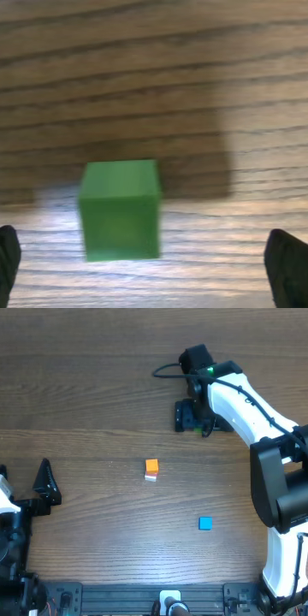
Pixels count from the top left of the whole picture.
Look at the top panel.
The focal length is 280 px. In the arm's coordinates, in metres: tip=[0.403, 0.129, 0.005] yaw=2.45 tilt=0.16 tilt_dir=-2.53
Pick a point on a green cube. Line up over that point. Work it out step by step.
Green cube: pixel (118, 210)
Where the gripper would land: (141, 242)
Gap right in the image ≈ -0.008 m
Gap up in the image ≈ 0.016 m
Image right, in the arm's axes = (cos(yaw), sin(yaw)) = (cos(2.45), sin(2.45)) = (-0.770, 0.638)
Image up, in the arm's axes = (-sin(yaw), cos(yaw)) = (-0.638, -0.770)
Move = gap right · image right + gap up · image up = -0.008 · (-0.770, 0.638) + 0.016 · (-0.638, -0.770) = (-0.004, -0.017) m
New position = tip + move = (0.403, 0.129) + (-0.004, -0.017) = (0.399, 0.112) m
Distance to move = √((-0.004)² + (-0.017)²) = 0.017 m
Lined up before moving (within 0.02 m)? 0.017 < 0.02, so yes
